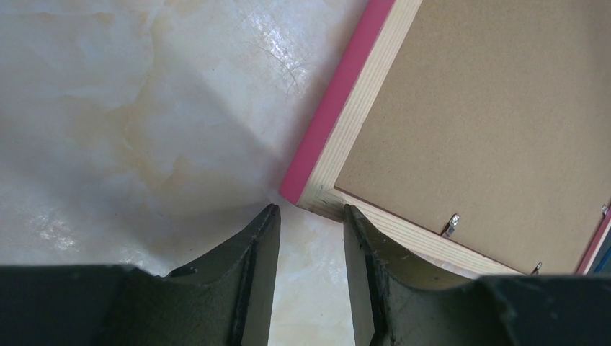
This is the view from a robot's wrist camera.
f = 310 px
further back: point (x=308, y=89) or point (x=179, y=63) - point (x=308, y=89)
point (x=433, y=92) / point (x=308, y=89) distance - 74 mm
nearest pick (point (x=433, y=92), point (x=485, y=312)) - point (x=485, y=312)
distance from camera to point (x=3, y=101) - 94 mm
